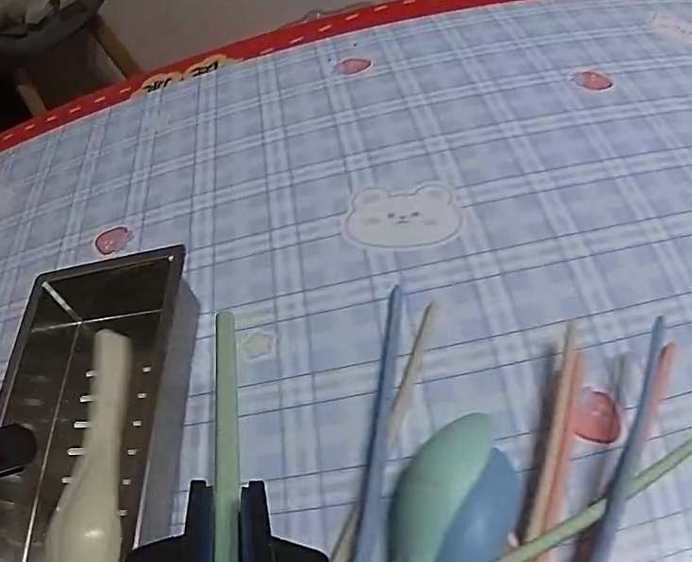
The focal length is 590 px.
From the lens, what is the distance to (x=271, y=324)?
0.299 meters

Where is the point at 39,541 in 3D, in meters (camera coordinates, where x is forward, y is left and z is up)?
(0.238, 0.148, -0.129)

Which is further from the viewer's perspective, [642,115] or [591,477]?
[642,115]

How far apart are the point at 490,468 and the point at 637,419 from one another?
71mm

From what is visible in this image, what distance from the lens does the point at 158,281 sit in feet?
0.988

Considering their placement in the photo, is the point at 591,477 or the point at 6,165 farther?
the point at 6,165

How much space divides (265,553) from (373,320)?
200 millimetres

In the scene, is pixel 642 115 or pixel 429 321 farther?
pixel 642 115

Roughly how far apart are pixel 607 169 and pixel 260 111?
24.8cm

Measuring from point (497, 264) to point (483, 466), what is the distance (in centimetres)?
11.8

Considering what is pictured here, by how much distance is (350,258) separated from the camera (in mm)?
316

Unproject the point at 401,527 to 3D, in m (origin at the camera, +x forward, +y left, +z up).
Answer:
(0.209, -0.024, -0.092)

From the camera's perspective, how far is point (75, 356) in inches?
12.27

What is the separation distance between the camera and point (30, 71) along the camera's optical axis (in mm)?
1043

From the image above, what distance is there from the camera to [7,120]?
0.925 metres

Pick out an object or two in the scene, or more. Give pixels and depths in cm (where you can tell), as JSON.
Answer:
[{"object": "checked worktop", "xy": [607, 172], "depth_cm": 32.1}, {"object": "pale green chopstick", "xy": [225, 418]}, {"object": "blue spoon", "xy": [488, 522], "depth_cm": 20.1}, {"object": "teal spoon", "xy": [436, 484], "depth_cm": 20.7}]

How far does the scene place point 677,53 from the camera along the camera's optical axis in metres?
0.385

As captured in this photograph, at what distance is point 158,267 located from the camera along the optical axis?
292 mm
